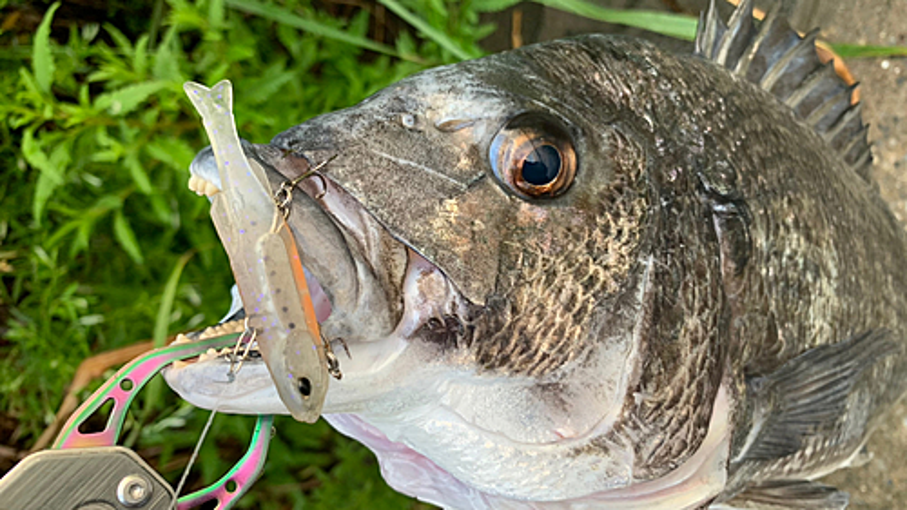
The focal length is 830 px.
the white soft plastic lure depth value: 164 millimeters.
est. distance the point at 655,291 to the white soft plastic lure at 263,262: 103 millimeters.
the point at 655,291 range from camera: 215 millimeters.
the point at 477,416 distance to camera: 215 millimeters.
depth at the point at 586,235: 207 millimeters.
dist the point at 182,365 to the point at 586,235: 101 millimeters.
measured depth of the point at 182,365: 187 millimeters.
